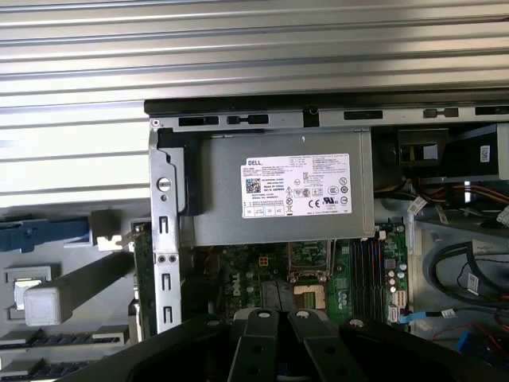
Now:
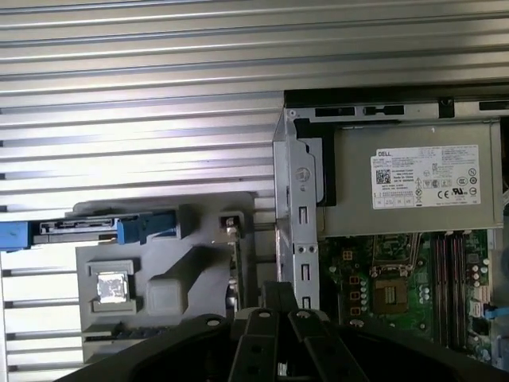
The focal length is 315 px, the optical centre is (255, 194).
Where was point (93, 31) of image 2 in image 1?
[11, 34]
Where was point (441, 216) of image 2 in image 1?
[312, 225]
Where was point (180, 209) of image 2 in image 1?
[94, 215]
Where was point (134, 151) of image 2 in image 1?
[54, 157]
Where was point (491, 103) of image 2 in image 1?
[356, 112]
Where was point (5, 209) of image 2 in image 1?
out of view
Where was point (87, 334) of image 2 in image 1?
[2, 342]
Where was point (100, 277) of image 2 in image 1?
[17, 283]
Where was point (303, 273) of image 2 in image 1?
[164, 282]
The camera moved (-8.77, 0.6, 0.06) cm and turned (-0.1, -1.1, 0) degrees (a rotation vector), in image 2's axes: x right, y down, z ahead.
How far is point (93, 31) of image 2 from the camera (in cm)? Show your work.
Match in image 1: (11, 34)
Lens distortion: small
Corrected for the turn = (11, 34) rotated by (0.1, 1.1, 0) degrees = (20, 36)
Shift in x = 20 - 93 = -73 px
Pixels from centre = 20 - 255 = -235 px
Depth = (focal length * move right - pixels from centre * move ahead) / shift = (315 * (-8.77) - (-235) * 0.06) / (-73) = (-2762.55 - (-14.1)) / (-73) = -2748.45 / (-73) = 37.6 cm
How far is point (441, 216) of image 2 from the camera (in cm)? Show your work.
Match in image 1: (312, 225)
Lens distortion: small
Corrected for the turn = (312, 225) rotated by (0.1, 1.1, 0) degrees = (318, 225)
Shift in x = 318 - 441 = -123 px
Pixels from centre = 318 - 255 = 63 px
Depth = (focal length * move right - pixels from centre * move ahead) / shift = (315 * (-8.77) - 63 * 0.06) / (-123) = (-2762.55 - 3.78) / (-123) = -2766.33 / (-123) = 22.5 cm
